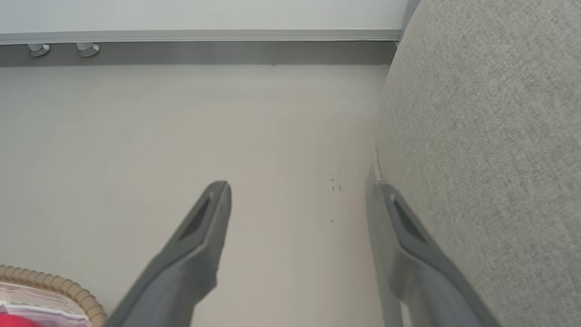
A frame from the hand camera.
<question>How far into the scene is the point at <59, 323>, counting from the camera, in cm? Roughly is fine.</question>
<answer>28</answer>
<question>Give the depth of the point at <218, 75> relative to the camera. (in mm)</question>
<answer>613</answer>
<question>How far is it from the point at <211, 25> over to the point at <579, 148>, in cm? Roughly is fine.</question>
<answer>53</answer>
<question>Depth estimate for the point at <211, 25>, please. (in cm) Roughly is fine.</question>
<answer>55</answer>
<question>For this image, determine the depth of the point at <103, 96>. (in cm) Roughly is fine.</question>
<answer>58</answer>
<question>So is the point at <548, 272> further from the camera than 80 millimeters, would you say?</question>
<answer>Yep</answer>
